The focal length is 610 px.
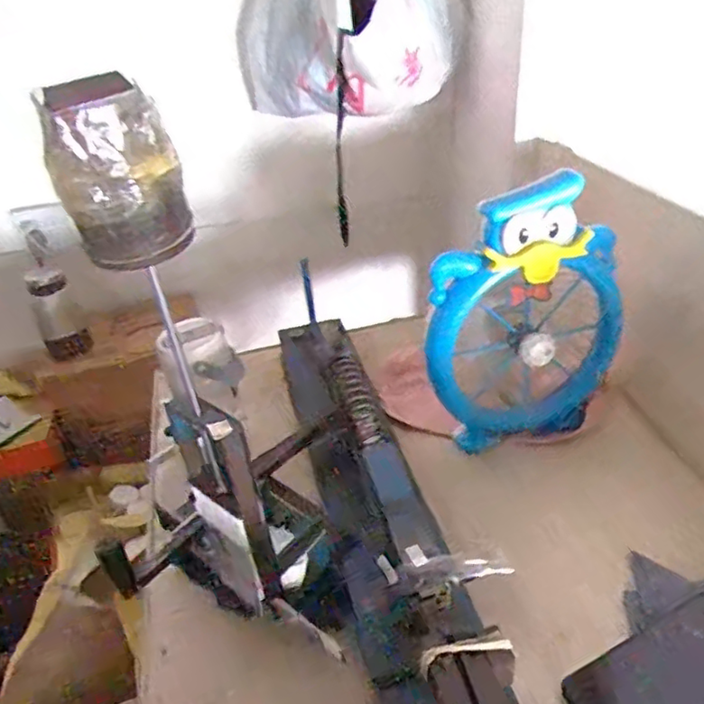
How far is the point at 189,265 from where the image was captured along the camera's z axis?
1.292 metres

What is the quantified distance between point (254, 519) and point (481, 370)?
36.6 centimetres

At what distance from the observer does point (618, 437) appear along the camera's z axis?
72.0 cm

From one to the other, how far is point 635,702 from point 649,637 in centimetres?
5.8

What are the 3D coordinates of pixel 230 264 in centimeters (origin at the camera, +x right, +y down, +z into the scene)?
(-26.5, -19.2, 133.5)

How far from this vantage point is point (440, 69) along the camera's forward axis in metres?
1.014

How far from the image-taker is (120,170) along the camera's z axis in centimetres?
29.6

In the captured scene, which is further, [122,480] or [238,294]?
[238,294]

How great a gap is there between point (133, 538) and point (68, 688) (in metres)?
0.172

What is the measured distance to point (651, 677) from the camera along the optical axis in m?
0.502

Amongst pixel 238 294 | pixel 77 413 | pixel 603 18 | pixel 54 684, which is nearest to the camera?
pixel 54 684

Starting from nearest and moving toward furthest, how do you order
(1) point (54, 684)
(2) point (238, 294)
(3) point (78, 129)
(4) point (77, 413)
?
(3) point (78, 129), (1) point (54, 684), (4) point (77, 413), (2) point (238, 294)

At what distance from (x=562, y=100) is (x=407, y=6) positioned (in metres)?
0.372

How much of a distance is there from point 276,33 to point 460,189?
0.561 meters

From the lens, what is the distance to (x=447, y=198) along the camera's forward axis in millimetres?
1394

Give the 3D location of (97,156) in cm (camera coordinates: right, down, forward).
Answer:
(-12.1, -9.3, 29.2)

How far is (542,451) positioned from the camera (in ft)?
2.428

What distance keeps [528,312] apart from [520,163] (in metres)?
0.380

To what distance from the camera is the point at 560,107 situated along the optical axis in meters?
1.056

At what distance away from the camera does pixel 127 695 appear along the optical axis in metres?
0.634

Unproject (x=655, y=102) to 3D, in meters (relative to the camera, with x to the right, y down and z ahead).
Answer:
(0.643, -0.528, 1.295)

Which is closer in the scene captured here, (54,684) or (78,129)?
(78,129)

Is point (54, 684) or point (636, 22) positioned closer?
point (54, 684)
